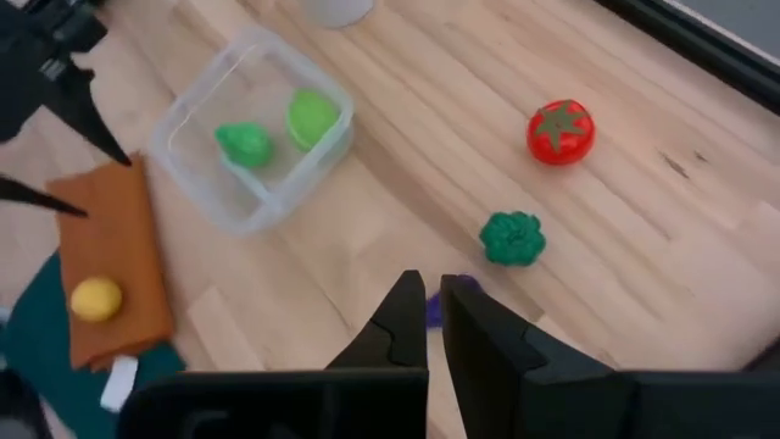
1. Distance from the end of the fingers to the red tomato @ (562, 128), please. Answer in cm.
27 cm
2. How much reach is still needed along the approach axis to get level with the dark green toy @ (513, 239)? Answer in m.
0.18 m
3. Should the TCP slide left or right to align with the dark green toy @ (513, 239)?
right
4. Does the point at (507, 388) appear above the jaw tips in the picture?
no
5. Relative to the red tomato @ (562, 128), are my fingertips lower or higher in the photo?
lower
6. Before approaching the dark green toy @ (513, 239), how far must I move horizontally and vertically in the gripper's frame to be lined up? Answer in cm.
right: 8 cm, down: 6 cm
